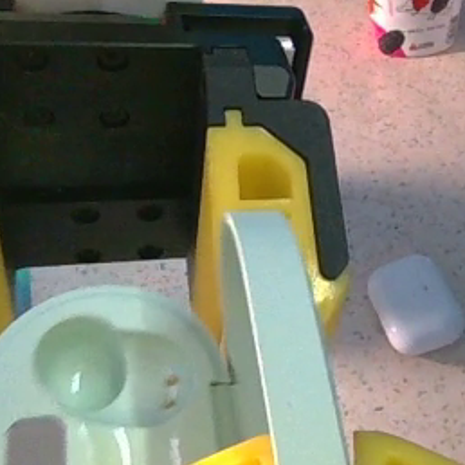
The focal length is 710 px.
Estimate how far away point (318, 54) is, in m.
0.58
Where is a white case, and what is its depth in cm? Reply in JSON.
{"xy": [419, 305], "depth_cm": 39.5}
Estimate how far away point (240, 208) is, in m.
0.14
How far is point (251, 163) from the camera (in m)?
0.14
